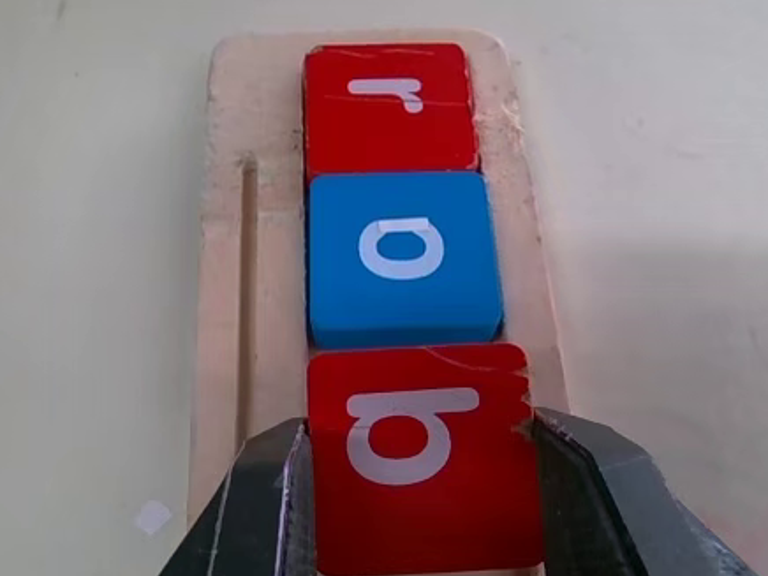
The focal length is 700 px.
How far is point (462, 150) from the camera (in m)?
0.12
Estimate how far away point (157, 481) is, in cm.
10.9
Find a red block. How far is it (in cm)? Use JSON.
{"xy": [427, 476], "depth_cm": 9.2}
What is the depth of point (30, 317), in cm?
12.1
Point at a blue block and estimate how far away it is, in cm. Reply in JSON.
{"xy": [404, 273], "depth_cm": 11.5}
